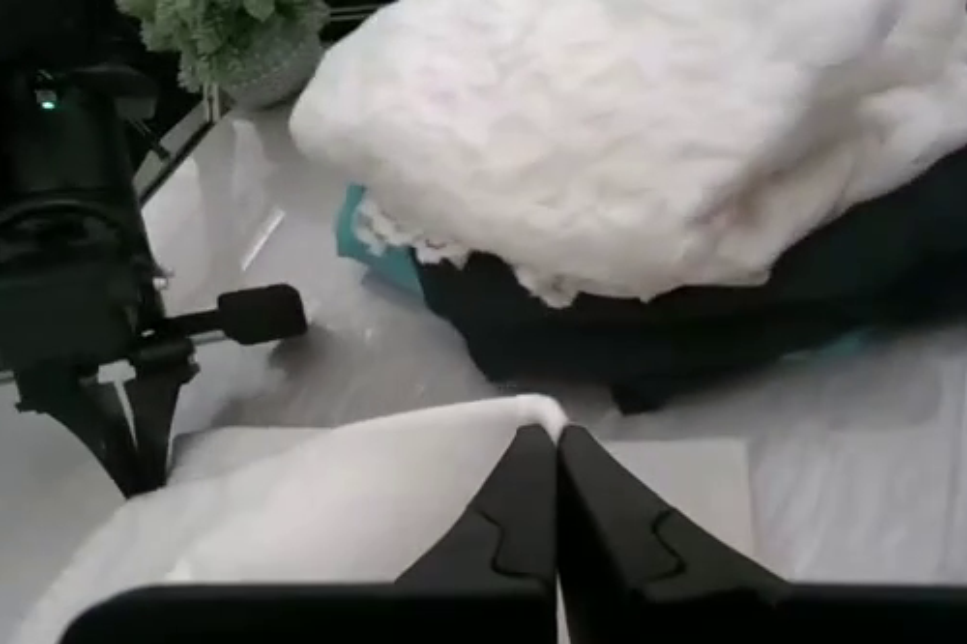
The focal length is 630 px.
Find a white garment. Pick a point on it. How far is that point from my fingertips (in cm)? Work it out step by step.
Where the fingertips would meet: pixel (552, 459), depth ≈ 10.9 cm
White garment: pixel (615, 142), depth ≈ 18.2 cm
Ahead = object depth - fingertip depth = 18.2 - 10.9 = 7.3 cm
Right of the fingertips ≈ 2.5 cm
Down from the fingertips ≈ -7.9 cm
Total distance = √(ahead² + right² + down²) = √(7.3² + 2.5² + (-7.9)²) = 11.0 cm
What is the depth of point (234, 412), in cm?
34.7
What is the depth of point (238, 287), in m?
0.416
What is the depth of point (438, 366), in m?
0.317
